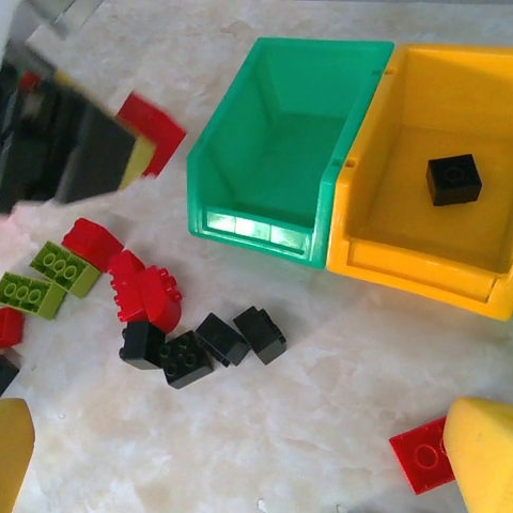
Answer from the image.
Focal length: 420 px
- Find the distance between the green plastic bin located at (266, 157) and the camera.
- 0.408 metres
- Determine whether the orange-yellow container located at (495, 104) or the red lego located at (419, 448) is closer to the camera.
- The red lego
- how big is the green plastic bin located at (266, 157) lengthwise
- 0.183 metres
